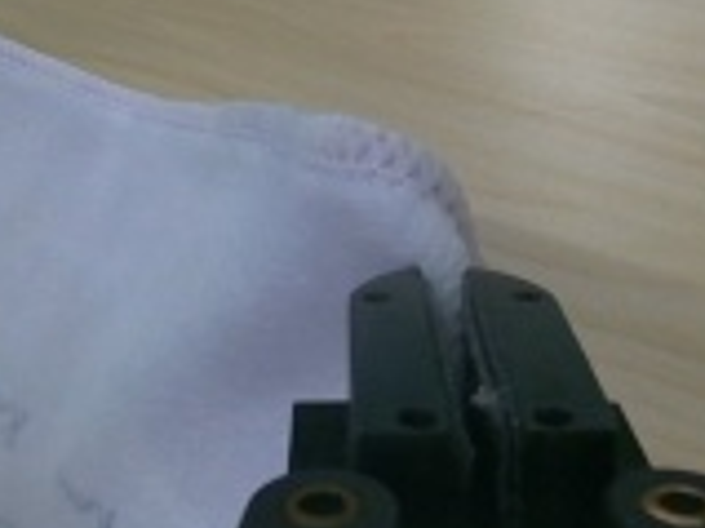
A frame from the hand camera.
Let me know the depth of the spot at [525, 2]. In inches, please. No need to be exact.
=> 13in
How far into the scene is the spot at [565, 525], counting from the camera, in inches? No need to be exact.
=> 3in
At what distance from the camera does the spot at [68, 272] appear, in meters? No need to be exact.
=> 0.19m
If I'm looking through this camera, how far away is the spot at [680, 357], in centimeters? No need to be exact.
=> 22cm
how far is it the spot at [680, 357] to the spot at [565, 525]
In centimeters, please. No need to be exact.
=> 15cm
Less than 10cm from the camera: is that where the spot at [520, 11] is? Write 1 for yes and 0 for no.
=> 0
